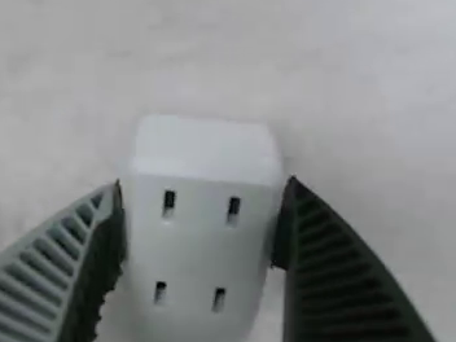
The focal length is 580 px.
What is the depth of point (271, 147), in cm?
11.1
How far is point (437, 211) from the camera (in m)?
0.130
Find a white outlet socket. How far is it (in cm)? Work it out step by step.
Pixel: (200, 231)
Opposite edges: (127, 230), (270, 243)
Apparent span = √((270 - 127)² + (243 - 230)²) = 144 px
Actual span ≈ 2.7 cm
Distance from the camera = focal length × actual span / apparent span = 580 × 2.7 / 144 = 10.9 cm
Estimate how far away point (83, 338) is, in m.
0.097
